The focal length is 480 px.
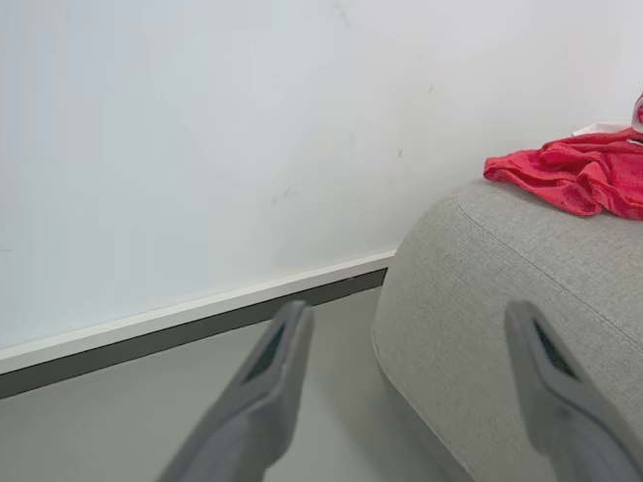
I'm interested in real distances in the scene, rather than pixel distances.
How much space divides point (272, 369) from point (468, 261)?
0.366 meters

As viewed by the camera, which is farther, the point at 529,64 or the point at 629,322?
the point at 529,64

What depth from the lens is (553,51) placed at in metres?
0.757

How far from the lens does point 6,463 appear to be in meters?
0.536

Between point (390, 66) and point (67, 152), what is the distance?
38.1 centimetres

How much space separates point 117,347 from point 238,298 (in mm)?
163

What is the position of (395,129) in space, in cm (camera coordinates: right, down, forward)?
(10.8, -16.0, 69.0)

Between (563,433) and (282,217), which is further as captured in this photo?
(282,217)

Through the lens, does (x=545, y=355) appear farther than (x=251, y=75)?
No

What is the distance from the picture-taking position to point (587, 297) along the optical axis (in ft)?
1.150

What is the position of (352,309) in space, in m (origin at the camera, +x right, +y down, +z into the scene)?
(0.055, 0.116, 0.805)

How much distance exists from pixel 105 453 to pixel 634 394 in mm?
546

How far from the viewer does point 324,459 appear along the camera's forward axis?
57.2 centimetres

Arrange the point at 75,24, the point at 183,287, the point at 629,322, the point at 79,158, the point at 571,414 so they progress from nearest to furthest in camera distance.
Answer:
the point at 571,414
the point at 629,322
the point at 75,24
the point at 79,158
the point at 183,287

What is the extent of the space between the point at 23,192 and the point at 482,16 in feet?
1.925

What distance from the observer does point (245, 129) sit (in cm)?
57.9

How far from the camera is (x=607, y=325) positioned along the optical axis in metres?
0.332

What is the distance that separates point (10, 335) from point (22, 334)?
0.012 metres

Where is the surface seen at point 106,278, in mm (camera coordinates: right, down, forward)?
(-248, 45, 596)

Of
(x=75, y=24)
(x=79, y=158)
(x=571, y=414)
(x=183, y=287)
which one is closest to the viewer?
(x=571, y=414)

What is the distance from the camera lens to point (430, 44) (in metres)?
0.636

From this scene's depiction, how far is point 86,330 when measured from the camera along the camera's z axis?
61.5 centimetres

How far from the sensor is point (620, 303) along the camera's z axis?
0.338 meters
